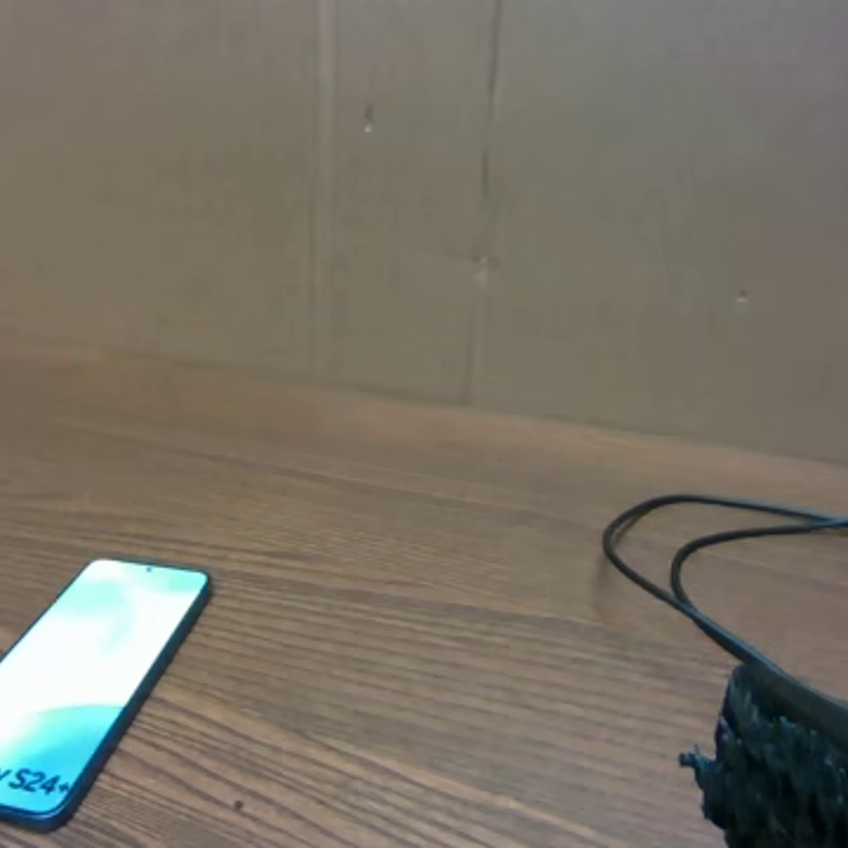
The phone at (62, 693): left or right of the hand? left
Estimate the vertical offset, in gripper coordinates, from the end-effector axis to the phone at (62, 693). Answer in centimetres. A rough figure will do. down by 18 centimetres
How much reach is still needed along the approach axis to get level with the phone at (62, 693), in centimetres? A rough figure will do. about 19 centimetres
